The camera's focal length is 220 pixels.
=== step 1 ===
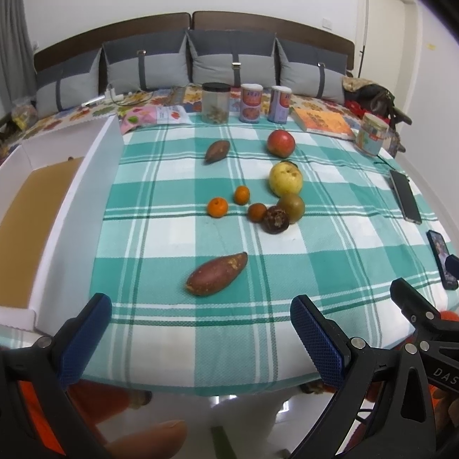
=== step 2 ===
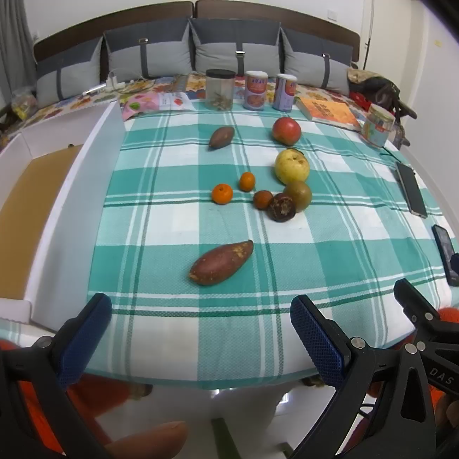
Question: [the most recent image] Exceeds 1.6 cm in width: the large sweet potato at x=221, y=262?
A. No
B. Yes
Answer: B.

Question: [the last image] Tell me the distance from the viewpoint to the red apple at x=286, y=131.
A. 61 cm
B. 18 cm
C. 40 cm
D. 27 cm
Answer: C.

